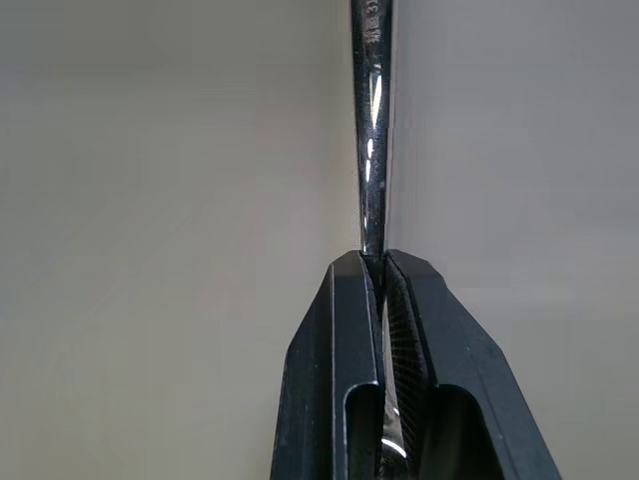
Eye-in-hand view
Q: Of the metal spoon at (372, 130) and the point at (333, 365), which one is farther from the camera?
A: That's the metal spoon at (372, 130).
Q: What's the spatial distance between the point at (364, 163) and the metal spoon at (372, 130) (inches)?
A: About 0.3 inches, straight-line.
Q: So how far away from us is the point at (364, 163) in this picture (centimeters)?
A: Estimated at 9.3 centimeters.
